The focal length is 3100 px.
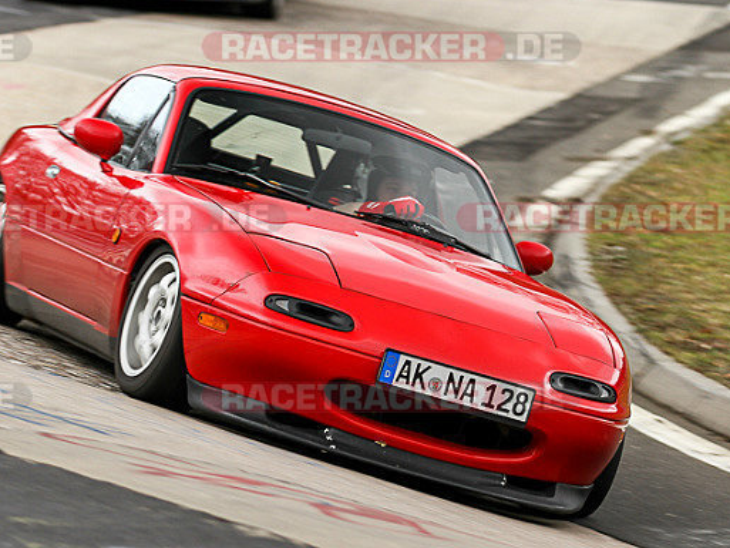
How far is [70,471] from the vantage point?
815 cm

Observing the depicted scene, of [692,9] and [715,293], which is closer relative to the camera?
[715,293]

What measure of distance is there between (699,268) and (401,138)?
635 cm

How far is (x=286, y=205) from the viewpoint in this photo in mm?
11759

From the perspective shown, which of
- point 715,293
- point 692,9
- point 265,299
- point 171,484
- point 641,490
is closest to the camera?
point 171,484

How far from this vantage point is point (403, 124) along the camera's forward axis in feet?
45.0

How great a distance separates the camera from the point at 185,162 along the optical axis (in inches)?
486

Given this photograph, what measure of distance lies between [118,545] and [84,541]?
0.26ft

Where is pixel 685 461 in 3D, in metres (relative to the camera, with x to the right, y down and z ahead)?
(1.35, 0.79, 13.07)

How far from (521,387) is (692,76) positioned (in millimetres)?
22045

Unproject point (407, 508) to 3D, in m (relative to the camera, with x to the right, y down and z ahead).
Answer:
(0.13, 0.70, 9.27)

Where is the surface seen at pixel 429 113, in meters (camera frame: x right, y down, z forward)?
(0.56, -1.40, 27.08)

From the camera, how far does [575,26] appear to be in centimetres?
3619

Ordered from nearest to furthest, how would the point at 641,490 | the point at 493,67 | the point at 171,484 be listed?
the point at 171,484, the point at 641,490, the point at 493,67

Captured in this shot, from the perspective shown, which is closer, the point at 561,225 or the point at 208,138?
the point at 208,138

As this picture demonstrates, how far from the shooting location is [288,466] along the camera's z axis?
966 centimetres

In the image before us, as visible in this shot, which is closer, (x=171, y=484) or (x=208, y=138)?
(x=171, y=484)

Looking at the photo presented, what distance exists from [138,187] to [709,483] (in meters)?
2.60

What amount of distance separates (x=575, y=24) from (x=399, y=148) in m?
23.6

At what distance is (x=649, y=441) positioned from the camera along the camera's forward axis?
13528mm

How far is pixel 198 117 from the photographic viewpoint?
1266 centimetres

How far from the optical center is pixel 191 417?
1077 cm

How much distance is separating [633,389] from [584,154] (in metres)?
10.1
